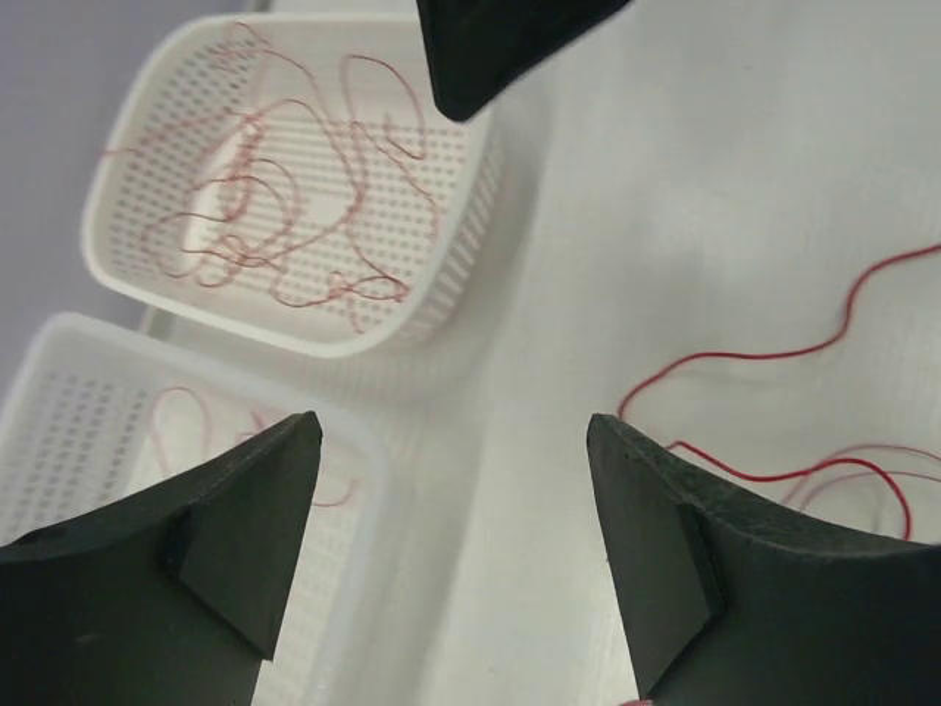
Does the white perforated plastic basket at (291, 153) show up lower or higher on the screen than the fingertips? higher
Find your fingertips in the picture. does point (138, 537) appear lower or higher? lower
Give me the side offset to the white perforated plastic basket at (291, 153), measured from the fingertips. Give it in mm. left by 157 mm
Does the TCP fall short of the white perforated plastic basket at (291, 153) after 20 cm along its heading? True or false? true
